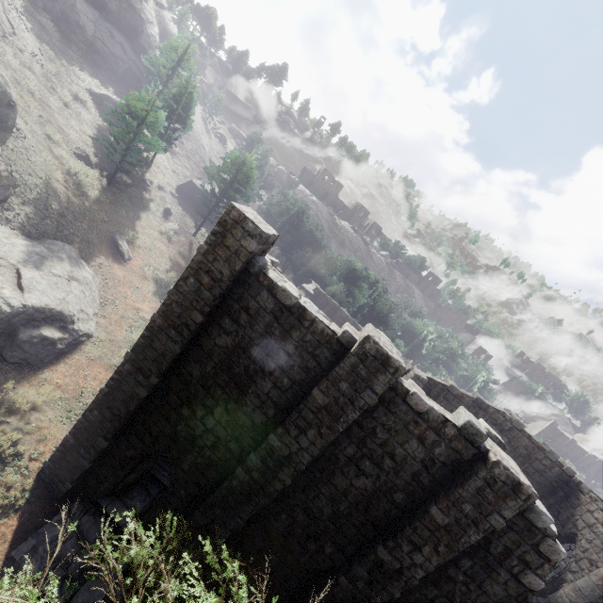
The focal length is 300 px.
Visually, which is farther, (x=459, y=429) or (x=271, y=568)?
(x=271, y=568)

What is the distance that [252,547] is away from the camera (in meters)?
9.87

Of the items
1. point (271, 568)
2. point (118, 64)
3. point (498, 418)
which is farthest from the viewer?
point (118, 64)

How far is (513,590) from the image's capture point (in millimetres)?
8031

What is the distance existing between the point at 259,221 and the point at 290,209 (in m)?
40.4

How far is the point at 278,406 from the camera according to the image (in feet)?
29.2

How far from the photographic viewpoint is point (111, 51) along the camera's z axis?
4028 cm

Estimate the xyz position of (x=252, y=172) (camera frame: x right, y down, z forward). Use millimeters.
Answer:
(-5286, -13743, 32219)

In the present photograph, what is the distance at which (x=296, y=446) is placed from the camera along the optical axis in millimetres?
8500

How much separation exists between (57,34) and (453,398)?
5290 cm

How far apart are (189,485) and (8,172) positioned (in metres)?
17.1

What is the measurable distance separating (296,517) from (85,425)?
25.3 ft

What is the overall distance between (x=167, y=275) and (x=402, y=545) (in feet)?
82.0

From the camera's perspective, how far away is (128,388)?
971 cm

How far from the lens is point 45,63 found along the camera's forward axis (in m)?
28.5

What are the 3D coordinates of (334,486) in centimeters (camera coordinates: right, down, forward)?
(98, 543, 884)

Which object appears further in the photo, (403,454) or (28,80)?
(28,80)

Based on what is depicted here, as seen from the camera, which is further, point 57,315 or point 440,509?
point 57,315

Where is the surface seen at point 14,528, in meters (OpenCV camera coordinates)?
(-9.49, 7.49, 9.97)

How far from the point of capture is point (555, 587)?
13.4 meters

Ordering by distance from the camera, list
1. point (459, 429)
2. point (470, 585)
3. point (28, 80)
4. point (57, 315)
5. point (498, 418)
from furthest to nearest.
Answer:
point (28, 80) > point (498, 418) > point (57, 315) > point (470, 585) > point (459, 429)

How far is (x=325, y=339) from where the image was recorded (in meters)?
8.27

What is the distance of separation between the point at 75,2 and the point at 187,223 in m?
29.5
